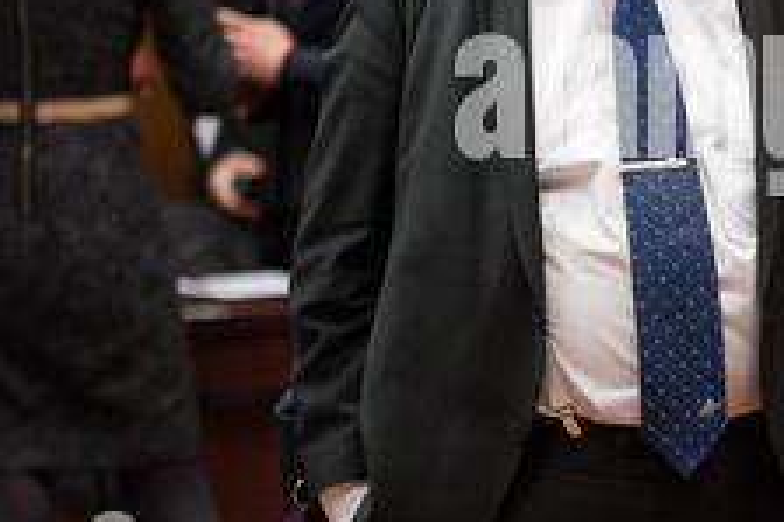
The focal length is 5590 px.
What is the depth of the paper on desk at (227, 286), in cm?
969.5
